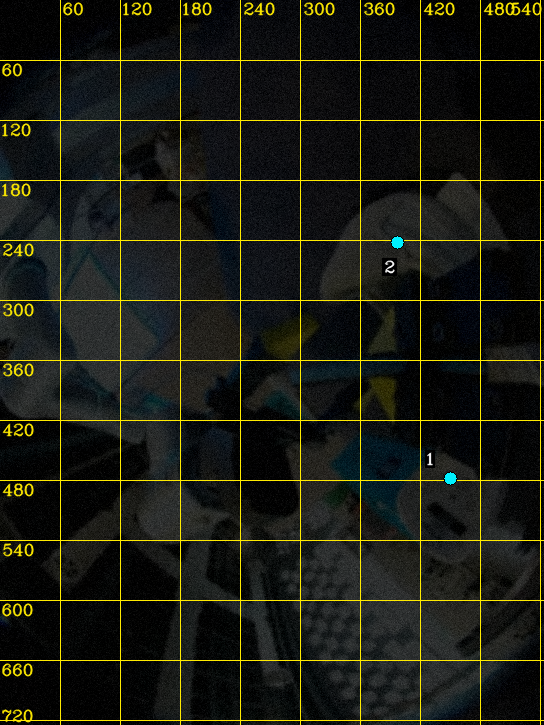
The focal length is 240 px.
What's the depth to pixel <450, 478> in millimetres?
That's 120 mm.
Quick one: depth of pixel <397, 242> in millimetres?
86 mm or so.
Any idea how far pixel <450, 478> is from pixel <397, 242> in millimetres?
That's roughly 152 mm.
